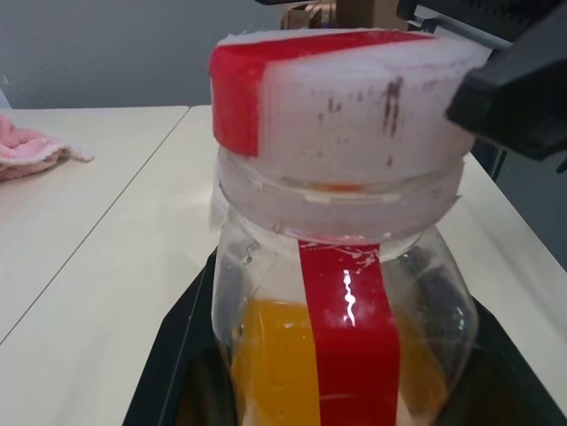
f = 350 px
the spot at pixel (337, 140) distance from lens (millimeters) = 61
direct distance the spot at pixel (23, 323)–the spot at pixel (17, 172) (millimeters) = 289
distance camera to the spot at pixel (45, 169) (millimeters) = 475
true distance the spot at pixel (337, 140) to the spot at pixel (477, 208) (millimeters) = 349
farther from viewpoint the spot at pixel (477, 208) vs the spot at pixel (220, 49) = spot at pixel (477, 208)
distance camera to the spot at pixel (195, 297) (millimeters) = 70
